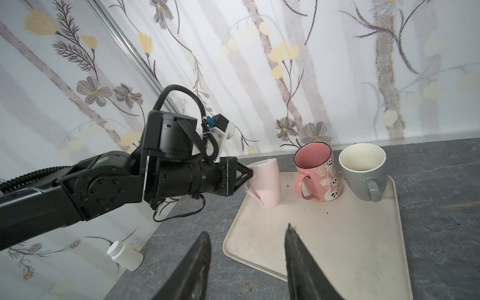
Question: If the frame stays fixed, which way must the picture move to put the cream rectangular tray located at column 349, row 230 in the centre, left or right?
Answer: Left

Question: As seen from the camera, a string stretched from the pale pink mug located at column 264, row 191 to the gripper would run in which direction, right or left?
Answer: Left

Question: Which side of the gripper, left or right, faces toward the pale pink mug in the camera image?
Answer: Right

